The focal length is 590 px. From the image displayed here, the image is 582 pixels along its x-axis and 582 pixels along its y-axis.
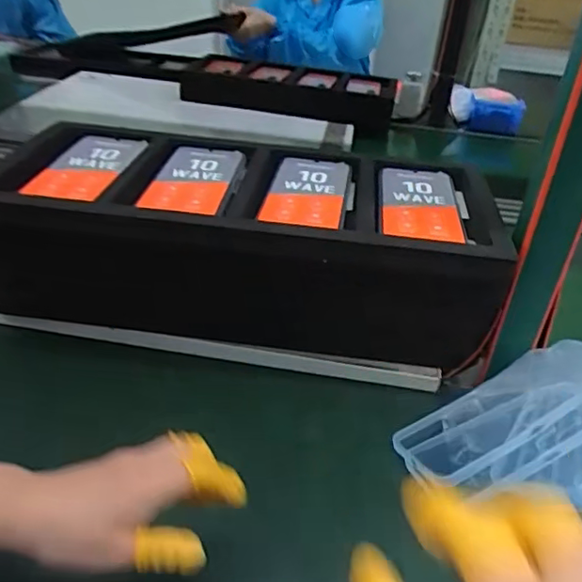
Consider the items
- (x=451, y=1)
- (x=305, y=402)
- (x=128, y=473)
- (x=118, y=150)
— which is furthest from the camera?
(x=451, y=1)

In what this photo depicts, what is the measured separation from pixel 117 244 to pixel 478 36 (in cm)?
197.6

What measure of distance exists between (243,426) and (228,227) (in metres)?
0.188

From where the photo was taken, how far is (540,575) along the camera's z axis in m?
0.166

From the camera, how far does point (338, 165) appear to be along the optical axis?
64.1 cm

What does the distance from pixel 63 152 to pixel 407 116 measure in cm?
102.0

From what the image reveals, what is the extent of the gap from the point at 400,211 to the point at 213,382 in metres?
0.249

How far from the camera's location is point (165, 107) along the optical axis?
4.415ft

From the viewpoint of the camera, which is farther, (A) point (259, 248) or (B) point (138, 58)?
(B) point (138, 58)

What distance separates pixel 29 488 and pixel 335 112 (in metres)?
1.081

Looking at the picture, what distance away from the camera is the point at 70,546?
0.330m

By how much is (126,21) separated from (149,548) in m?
2.074

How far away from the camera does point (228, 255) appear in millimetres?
512

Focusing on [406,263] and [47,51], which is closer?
[406,263]

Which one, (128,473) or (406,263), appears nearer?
(128,473)

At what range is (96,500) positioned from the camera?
1.137 ft

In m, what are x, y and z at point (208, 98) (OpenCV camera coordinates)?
(-0.190, -0.444, 1.364)

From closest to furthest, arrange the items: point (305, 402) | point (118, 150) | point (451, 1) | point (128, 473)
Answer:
point (128, 473) < point (305, 402) < point (118, 150) < point (451, 1)

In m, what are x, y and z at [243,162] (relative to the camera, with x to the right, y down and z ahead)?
(-0.051, -0.140, 0.642)

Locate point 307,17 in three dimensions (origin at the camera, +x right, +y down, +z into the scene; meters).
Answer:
(0.045, -0.727, 1.567)

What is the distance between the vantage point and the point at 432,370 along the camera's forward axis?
0.604 metres

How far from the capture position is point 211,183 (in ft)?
1.903

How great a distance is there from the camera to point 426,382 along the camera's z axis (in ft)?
1.950
